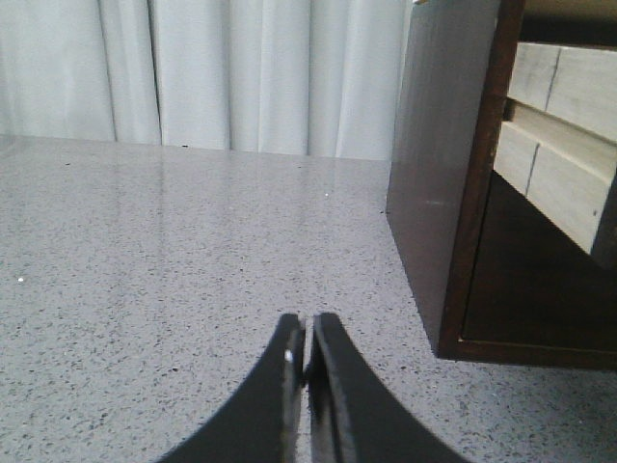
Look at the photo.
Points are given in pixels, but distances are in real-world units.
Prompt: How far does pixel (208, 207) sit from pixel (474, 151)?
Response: 32.0 centimetres

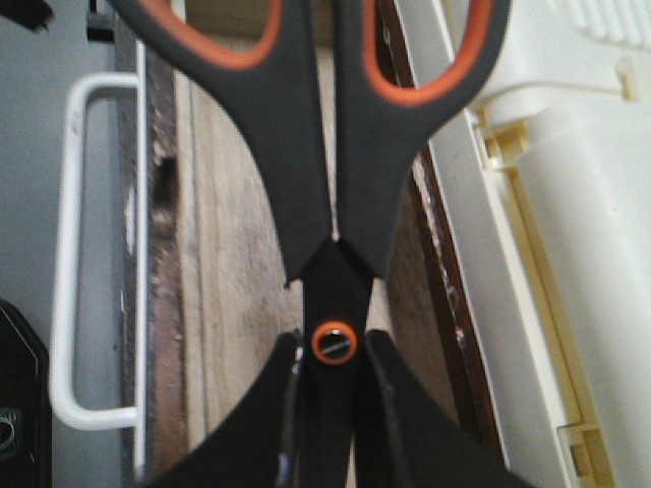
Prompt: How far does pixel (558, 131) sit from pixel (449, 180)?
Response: 5.0 centimetres

